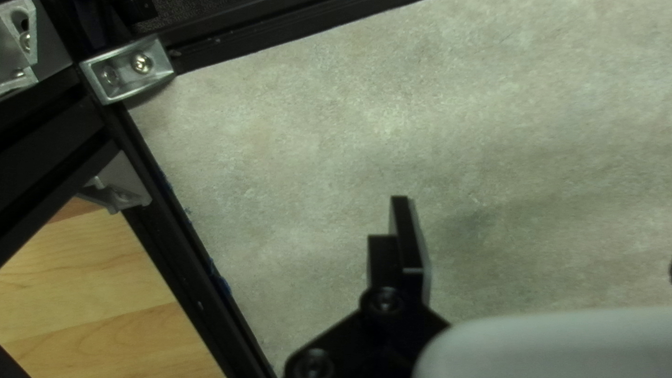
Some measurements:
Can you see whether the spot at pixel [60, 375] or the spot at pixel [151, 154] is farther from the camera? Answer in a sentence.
That's the spot at pixel [60, 375].

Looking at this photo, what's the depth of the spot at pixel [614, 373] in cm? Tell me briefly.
Roughly 6.9 centimeters from the viewpoint.

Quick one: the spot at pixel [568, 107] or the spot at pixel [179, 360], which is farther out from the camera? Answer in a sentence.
The spot at pixel [179, 360] is the farther one.

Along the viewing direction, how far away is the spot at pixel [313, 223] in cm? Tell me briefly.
26.5 centimeters or so.

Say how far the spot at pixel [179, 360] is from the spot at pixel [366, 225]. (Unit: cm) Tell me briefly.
~16.2 centimeters

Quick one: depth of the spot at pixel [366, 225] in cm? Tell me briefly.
Depth: 26.6 centimeters.

